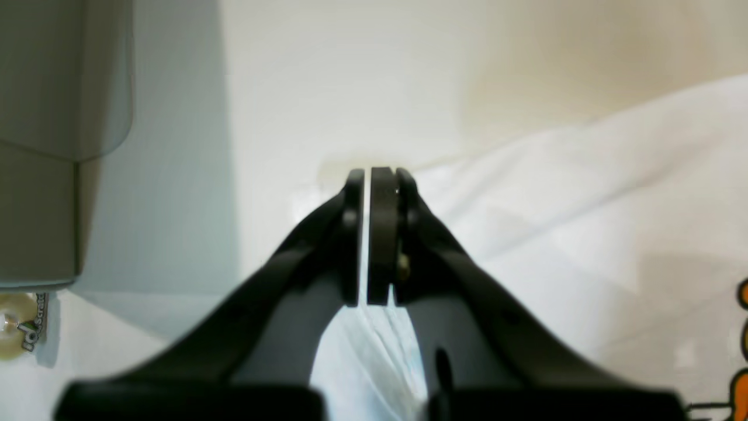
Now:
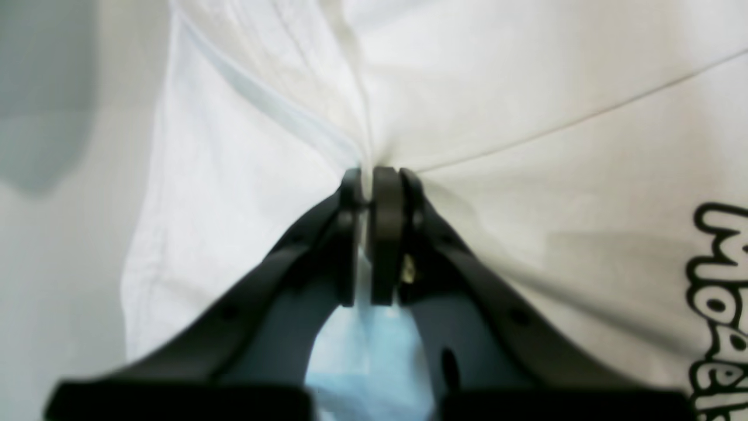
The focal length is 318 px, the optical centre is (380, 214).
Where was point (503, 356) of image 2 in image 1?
on the gripper
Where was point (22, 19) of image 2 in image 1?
[167, 224]
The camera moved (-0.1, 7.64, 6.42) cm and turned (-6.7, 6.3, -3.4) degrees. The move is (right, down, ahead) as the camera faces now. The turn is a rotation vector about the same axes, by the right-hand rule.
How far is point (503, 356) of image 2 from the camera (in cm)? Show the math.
Same point in image 1: it moves with the camera, so can't triangulate
Estimated depth ≈ 5.6 cm
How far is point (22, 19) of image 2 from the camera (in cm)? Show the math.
Same point in image 1: (167, 224)
Lens distortion: too large to triangulate
Estimated depth ≈ 16.9 cm
